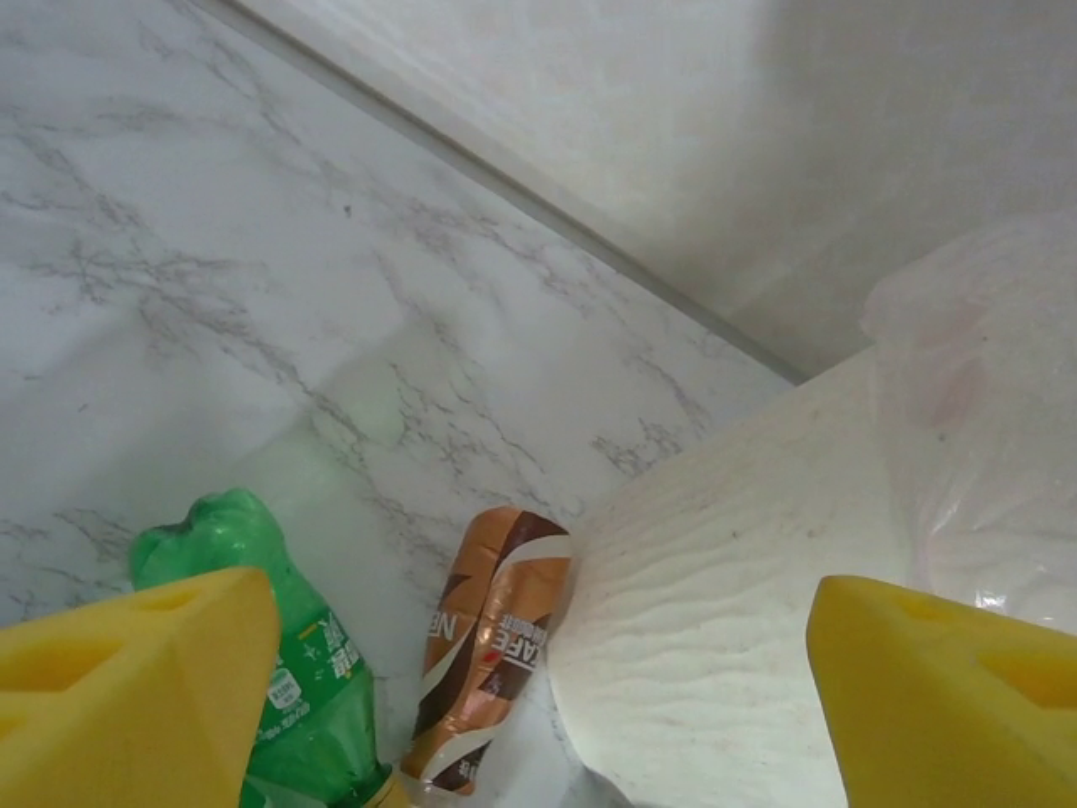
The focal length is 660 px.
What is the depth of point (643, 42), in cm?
43.4
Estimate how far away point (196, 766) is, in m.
0.076
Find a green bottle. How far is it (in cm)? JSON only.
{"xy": [286, 691], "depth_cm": 25.7}
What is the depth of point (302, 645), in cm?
26.5
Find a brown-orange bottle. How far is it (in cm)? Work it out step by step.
Pixel: (488, 648)
Edges: (427, 639), (529, 679)
Size in the image = sqrt((529 - 427)^2 + (679 - 639)^2) = 110 px
True size: about 5.4 cm
Depth = focal length * true size / size in the image = 660 * 5.4 / 110 = 32.4 cm
